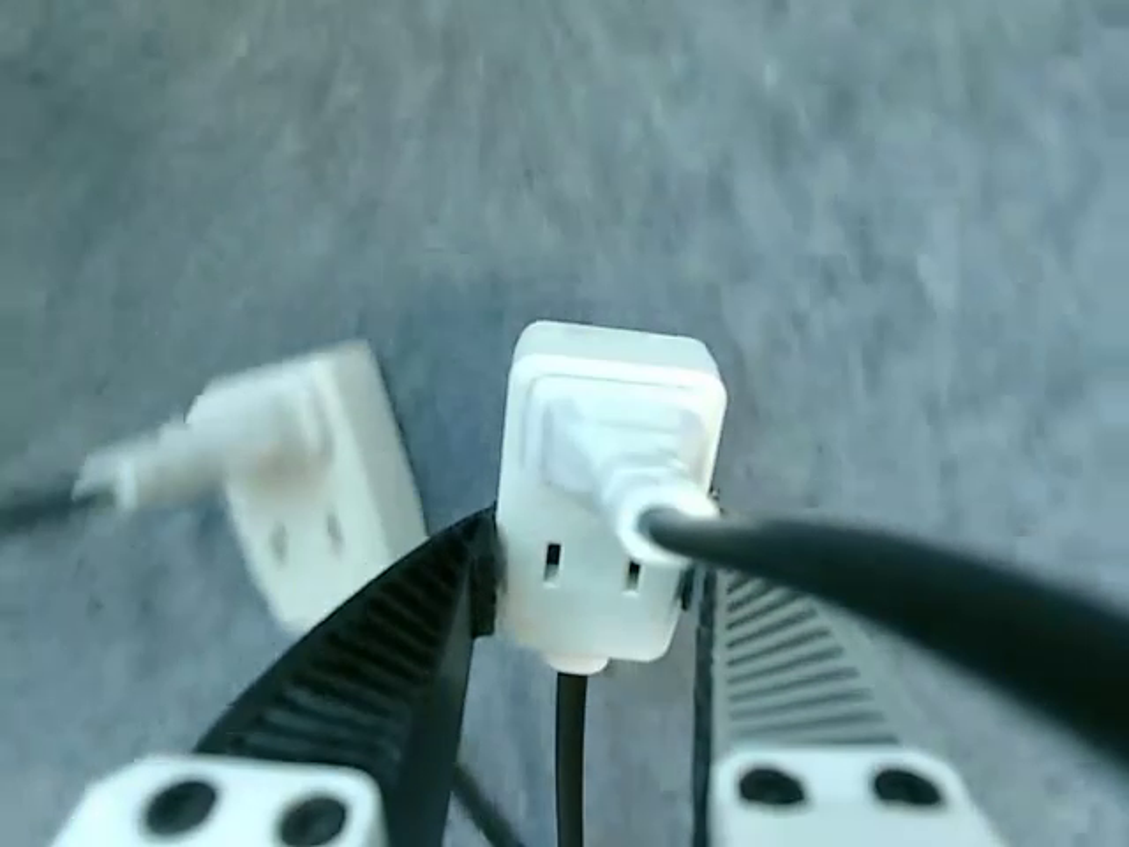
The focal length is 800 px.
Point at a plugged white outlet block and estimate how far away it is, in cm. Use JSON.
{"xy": [602, 397], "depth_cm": 11.2}
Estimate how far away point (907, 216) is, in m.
0.148
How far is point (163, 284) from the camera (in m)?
0.195
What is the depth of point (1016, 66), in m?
0.138
